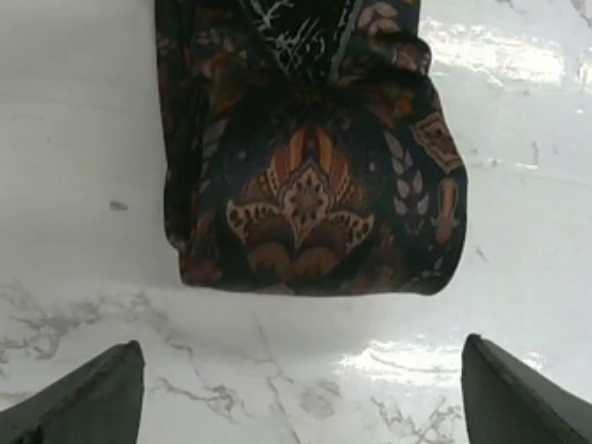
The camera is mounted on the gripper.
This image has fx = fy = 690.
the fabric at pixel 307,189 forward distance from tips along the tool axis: 27 millimetres
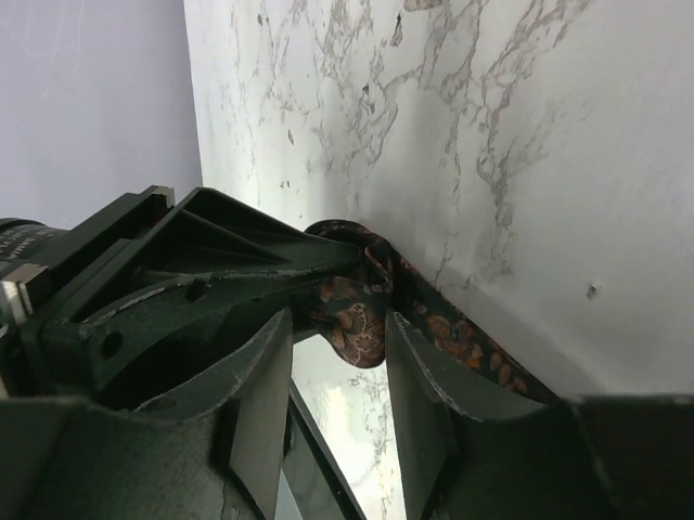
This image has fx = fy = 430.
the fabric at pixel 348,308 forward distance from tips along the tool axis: 16 millimetres
